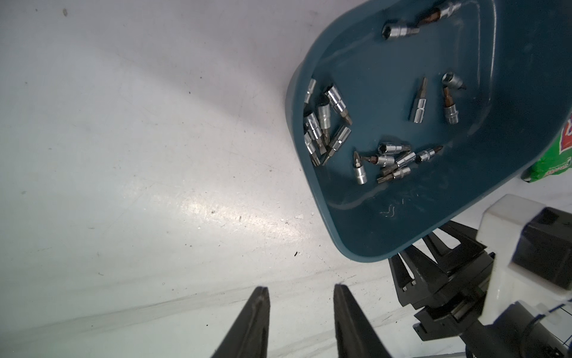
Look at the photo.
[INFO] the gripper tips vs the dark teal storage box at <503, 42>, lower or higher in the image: lower
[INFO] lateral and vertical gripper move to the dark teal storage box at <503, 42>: right by 20.6 cm; up by 11.0 cm
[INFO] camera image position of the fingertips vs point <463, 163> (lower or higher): lower
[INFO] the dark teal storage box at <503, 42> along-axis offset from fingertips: 16.4 cm
